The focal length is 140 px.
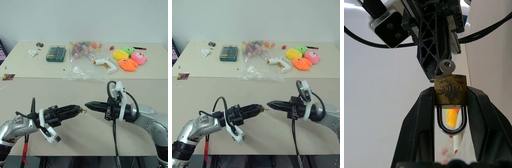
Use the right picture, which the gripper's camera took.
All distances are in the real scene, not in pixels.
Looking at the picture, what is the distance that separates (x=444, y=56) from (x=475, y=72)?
33.2cm

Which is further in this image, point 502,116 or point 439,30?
point 439,30

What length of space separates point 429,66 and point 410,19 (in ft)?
0.208

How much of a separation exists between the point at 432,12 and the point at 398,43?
0.271ft

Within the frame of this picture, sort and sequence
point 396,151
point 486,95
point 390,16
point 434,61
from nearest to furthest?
point 396,151 → point 486,95 → point 434,61 → point 390,16

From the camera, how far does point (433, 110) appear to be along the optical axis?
73 mm

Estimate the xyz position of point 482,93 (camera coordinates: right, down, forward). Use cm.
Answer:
(3.4, 0.6, 8.3)

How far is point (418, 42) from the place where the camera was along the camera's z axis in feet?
0.419

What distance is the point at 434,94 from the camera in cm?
9.1

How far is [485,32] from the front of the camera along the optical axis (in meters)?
0.178

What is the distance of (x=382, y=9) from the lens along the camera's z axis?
6.58 inches

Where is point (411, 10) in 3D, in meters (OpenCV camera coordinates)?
(-0.016, -0.072, 0.137)

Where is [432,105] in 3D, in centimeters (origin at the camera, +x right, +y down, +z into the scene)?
(0.2, 1.1, 7.5)

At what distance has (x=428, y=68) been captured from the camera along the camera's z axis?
0.117 m

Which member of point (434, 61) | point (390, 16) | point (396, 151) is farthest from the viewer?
point (390, 16)

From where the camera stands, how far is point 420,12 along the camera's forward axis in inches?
5.39

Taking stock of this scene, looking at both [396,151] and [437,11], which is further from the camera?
[437,11]

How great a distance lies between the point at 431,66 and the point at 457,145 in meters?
0.376

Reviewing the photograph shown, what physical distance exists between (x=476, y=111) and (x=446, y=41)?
0.244 feet

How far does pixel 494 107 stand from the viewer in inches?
2.74

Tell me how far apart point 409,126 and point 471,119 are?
0.134 ft

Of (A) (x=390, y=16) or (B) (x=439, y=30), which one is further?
(A) (x=390, y=16)

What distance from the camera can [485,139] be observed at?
2.42 inches
